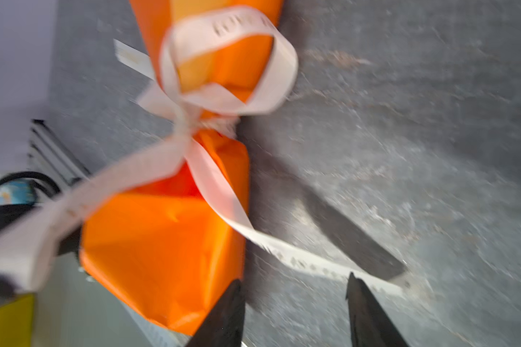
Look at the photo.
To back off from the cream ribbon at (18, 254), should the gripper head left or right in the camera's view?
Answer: right
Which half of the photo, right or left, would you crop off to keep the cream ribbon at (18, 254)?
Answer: right
